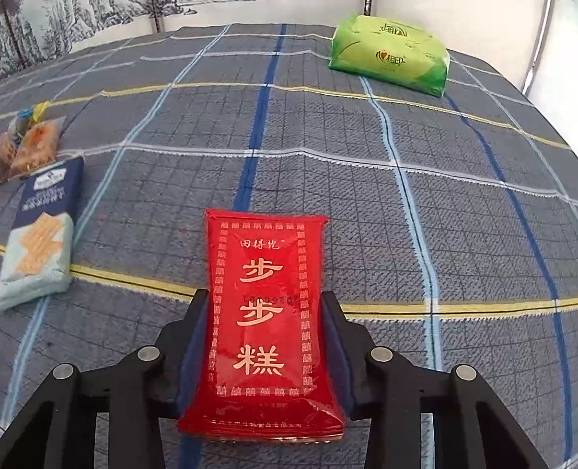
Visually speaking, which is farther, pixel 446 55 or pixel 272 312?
pixel 446 55

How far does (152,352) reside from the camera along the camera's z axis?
0.073 metres

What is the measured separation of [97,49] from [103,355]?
0.627m

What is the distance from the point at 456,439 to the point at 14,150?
14.04 inches

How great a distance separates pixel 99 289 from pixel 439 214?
20.6cm

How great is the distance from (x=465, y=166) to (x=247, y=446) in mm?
238

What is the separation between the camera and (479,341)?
12.3 cm

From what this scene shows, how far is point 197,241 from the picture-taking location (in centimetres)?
15.4

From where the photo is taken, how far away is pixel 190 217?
163 millimetres

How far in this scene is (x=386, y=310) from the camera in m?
0.134

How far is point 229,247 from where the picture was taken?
134 mm

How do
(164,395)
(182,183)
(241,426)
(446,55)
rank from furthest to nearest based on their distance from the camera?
(446,55), (182,183), (241,426), (164,395)

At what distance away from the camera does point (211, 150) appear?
200mm

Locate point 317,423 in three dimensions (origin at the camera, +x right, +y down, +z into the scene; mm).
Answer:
(12, 71, 93)

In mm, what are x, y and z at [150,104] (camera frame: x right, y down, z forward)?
(-135, -128, 247)

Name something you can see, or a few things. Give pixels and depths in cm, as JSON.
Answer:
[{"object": "red packet", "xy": [267, 318], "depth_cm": 11.4}]

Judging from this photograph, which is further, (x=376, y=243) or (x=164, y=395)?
(x=376, y=243)

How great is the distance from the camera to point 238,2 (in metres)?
0.494
